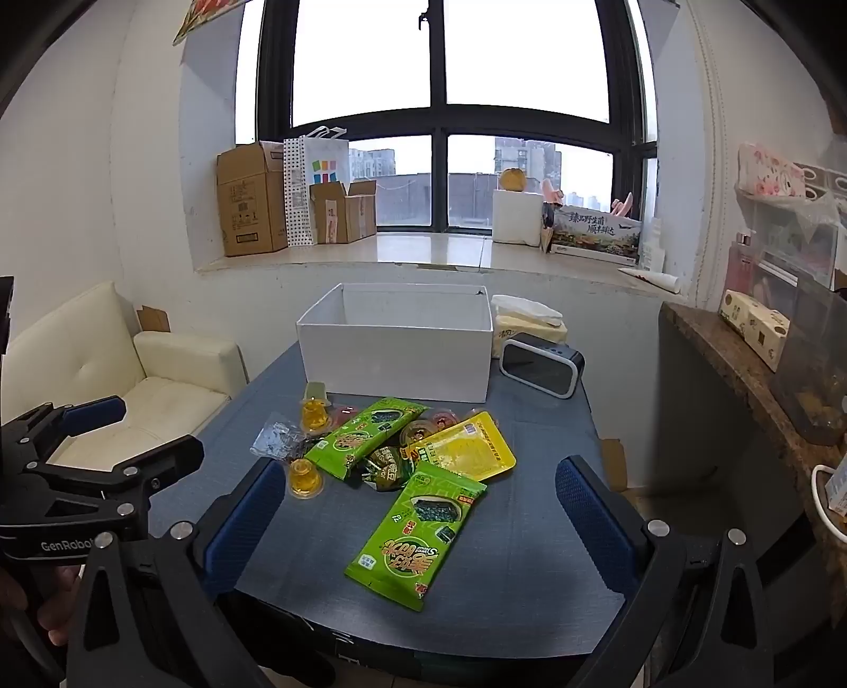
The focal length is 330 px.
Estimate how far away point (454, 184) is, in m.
1.10
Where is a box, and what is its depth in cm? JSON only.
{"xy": [375, 340], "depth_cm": 44.6}
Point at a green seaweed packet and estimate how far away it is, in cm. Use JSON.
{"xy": [401, 557], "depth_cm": 25.8}
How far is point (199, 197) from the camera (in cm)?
79.5
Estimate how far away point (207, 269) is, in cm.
86.4
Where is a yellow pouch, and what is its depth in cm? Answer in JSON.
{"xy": [471, 447], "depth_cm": 35.3}
